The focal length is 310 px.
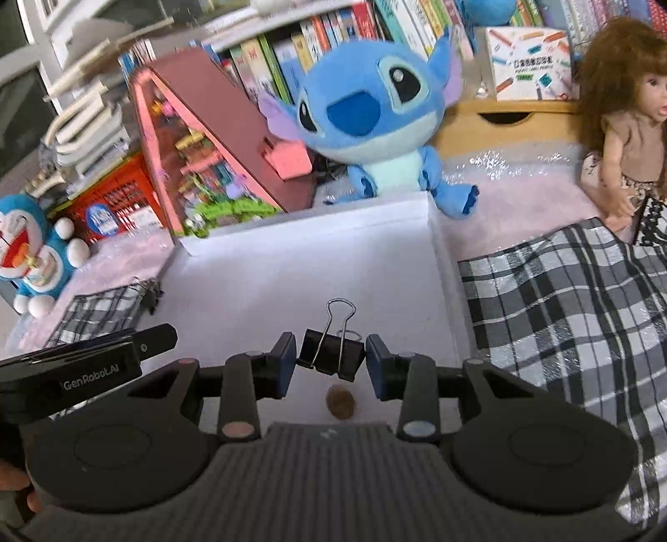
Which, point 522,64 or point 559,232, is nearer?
point 559,232

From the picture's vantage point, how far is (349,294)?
253 millimetres

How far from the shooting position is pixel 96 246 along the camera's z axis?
49.7 centimetres

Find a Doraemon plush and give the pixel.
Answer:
(34,254)

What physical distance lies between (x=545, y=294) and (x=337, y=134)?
0.698 ft

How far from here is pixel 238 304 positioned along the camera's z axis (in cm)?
27.9

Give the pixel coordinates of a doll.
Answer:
[625, 117]

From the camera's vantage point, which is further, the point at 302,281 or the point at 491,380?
the point at 302,281

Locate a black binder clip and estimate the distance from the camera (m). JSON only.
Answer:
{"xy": [330, 354], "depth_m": 0.140}

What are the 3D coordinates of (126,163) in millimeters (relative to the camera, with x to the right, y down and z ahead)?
(-299, -149, 370)

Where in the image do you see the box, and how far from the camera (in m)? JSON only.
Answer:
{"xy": [312, 278], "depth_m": 0.278}

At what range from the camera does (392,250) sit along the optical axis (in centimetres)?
27.6

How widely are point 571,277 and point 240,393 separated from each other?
0.772 ft

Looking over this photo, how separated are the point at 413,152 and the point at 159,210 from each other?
0.39 meters

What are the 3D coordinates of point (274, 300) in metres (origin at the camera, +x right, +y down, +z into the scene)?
(-0.049, 0.031, 0.271)

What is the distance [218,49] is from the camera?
30.7 cm

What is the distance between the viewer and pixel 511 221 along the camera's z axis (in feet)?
0.86

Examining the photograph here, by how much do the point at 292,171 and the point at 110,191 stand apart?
0.35 metres

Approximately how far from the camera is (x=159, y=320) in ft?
0.95

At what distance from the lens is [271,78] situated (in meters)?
0.35

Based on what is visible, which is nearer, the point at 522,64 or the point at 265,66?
the point at 522,64
